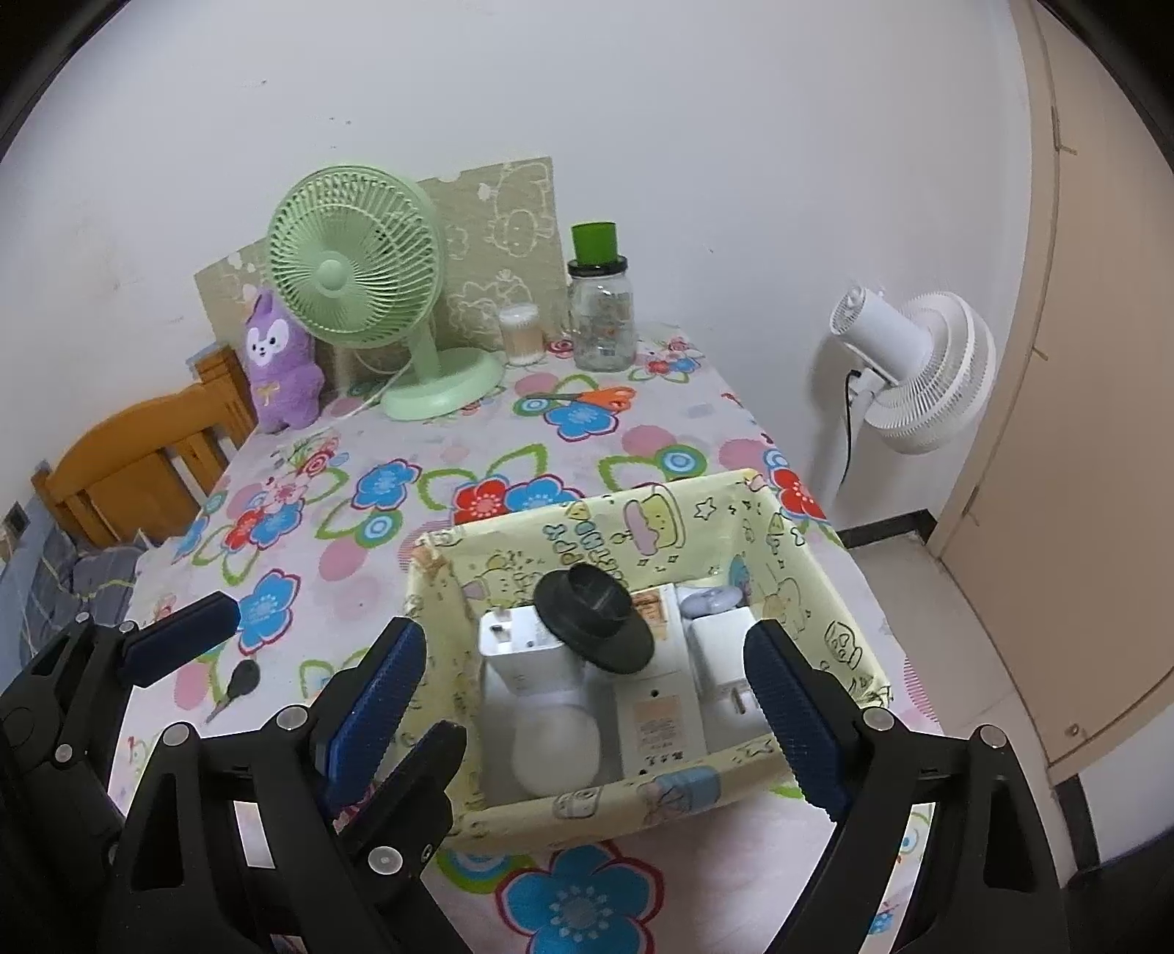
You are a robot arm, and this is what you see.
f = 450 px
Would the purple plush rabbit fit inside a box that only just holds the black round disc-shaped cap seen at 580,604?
no
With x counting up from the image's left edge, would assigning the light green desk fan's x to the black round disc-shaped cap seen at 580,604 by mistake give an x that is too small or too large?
too small
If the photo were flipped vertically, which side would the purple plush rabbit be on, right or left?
left
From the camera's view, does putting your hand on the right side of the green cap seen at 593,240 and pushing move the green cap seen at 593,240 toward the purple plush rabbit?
yes
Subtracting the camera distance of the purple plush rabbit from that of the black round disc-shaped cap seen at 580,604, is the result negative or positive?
negative
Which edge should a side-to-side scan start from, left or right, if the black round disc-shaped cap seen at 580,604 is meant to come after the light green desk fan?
left
